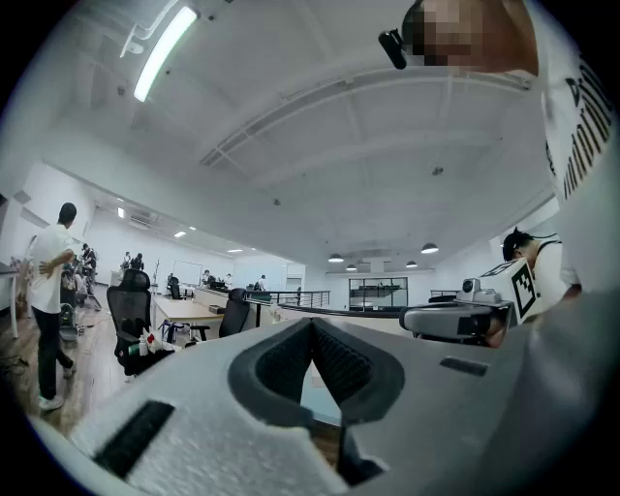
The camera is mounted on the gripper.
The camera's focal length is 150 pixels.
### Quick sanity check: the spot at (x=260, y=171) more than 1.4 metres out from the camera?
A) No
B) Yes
B

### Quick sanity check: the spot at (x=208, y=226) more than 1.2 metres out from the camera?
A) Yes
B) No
A

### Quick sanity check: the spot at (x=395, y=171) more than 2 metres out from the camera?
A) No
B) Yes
B

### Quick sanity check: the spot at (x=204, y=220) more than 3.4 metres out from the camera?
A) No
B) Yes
A

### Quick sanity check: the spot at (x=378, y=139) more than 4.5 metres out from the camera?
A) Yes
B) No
B

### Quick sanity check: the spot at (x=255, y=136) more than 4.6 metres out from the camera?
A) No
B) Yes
A

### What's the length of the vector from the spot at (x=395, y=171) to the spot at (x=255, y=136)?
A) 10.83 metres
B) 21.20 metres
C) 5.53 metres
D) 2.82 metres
D

